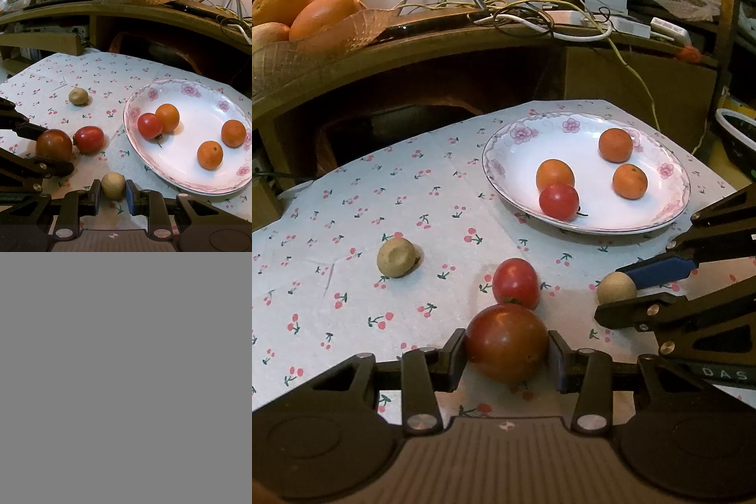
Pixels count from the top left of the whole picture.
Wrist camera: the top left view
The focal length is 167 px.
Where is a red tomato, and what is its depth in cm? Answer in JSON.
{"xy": [149, 125], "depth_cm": 17.5}
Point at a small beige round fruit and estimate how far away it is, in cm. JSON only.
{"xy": [113, 185], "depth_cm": 13.0}
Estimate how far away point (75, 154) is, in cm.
19.3
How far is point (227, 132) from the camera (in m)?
0.17
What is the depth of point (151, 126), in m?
0.17
